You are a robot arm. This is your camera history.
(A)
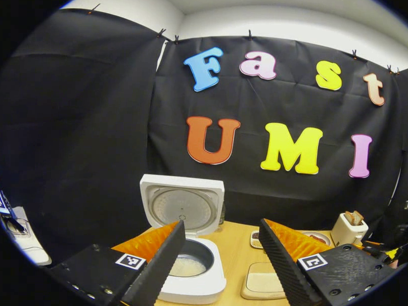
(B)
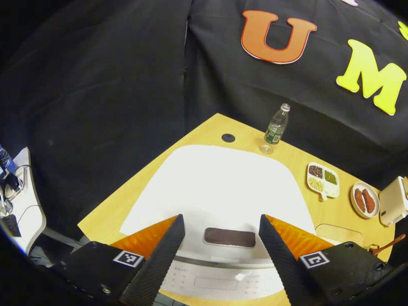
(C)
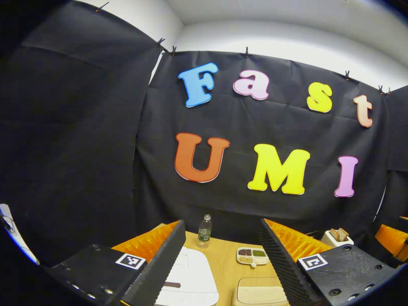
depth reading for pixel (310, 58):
78.4 centimetres
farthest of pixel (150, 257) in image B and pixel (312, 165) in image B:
Pixel (312, 165) in image B
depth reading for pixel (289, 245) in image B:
8.5 centimetres
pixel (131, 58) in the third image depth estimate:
72.9 centimetres
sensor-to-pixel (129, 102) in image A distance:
80.4 centimetres
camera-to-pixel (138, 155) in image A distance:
90.4 centimetres
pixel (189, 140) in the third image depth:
91.2 centimetres
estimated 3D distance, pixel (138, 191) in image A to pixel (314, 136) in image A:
107.8 centimetres
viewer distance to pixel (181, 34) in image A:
87.2 centimetres
